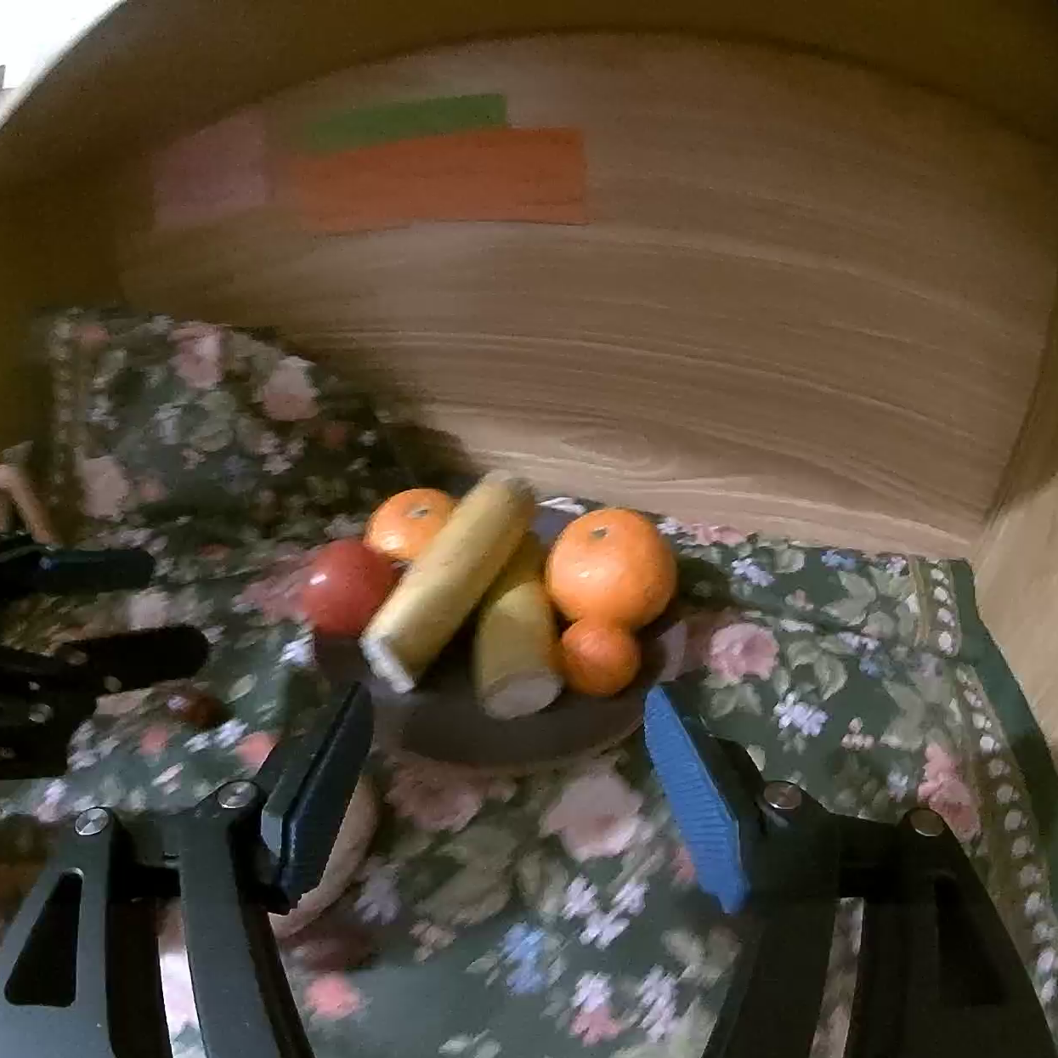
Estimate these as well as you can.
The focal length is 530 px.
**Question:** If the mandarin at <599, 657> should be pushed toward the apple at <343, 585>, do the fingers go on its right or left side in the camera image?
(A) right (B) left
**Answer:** A

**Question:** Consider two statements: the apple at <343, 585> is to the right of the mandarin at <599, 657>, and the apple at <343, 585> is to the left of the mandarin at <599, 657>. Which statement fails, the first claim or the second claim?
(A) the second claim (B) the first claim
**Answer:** B

